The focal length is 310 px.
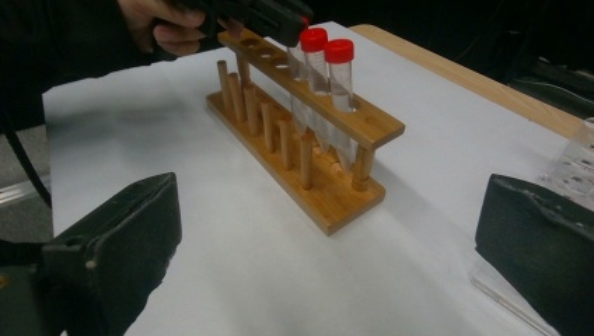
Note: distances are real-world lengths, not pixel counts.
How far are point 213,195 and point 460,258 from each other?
218mm

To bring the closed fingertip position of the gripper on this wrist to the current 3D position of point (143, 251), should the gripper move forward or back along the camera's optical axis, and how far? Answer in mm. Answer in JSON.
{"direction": "back", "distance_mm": 43}

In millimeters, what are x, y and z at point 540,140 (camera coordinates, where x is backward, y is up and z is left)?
(-341, 32, -276)

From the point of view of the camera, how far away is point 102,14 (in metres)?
0.267

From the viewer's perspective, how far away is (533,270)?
69 mm

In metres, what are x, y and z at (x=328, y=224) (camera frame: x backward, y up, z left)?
(-0.244, -0.045, -0.026)

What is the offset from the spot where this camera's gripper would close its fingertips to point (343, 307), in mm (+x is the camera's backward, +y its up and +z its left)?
(-101, -89, -25)

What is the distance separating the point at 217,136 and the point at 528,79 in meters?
1.972

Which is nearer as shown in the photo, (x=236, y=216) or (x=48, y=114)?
(x=236, y=216)

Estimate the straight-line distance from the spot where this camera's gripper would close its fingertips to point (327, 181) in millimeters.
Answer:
167

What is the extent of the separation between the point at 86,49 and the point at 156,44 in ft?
0.198

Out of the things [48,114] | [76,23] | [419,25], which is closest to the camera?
[76,23]

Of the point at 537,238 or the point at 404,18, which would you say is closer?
the point at 537,238

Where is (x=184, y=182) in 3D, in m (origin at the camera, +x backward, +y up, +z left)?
(-0.297, -0.014, 0.109)

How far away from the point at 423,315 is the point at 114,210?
0.213m

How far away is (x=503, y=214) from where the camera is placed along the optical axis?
76mm

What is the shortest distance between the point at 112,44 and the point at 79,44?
0.027 meters

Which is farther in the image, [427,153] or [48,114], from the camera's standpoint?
[48,114]

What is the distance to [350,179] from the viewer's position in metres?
0.279

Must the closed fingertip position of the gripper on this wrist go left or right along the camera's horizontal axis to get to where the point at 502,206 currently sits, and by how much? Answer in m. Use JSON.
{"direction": "right", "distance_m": 0.043}

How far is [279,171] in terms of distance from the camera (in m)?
0.289

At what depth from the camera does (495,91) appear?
0.455 meters

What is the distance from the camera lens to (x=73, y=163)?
12.41 inches

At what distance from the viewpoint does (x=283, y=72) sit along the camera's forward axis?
0.280 meters

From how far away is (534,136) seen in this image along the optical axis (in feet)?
1.137

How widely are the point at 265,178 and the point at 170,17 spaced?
0.533 feet

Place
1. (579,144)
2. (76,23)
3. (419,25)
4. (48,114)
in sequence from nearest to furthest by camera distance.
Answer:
(579,144)
(76,23)
(48,114)
(419,25)
